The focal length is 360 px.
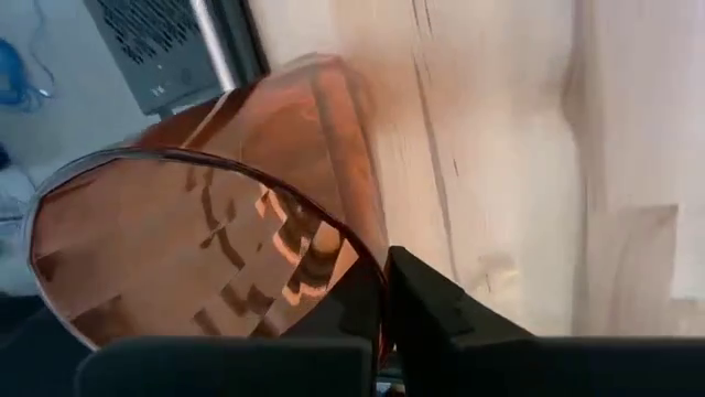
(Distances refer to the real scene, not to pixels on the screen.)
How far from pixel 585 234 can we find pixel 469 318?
20.3 centimetres

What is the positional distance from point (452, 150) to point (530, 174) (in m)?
0.049

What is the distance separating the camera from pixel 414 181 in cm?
24.4

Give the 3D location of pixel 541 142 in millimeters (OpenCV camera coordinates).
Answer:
(109, -35, 209)

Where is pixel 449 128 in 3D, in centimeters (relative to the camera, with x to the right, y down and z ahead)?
(5.9, -4.6, 22.2)

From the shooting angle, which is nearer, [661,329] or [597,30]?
[597,30]

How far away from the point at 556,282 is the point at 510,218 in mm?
58

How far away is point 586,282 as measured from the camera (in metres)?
0.237

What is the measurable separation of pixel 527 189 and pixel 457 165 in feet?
0.147

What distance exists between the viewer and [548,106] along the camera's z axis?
19.9 centimetres

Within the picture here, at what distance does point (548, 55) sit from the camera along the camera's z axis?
18.9 centimetres

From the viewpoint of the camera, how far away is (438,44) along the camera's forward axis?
203 millimetres

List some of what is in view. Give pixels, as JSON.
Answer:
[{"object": "orange tumbler", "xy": [209, 254]}]

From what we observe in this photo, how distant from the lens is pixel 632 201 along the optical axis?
0.677ft

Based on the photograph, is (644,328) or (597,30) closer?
(597,30)

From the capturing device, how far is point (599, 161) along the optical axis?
0.665 feet

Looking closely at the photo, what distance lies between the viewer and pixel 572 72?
0.618 ft

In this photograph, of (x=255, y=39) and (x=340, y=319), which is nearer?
(x=340, y=319)
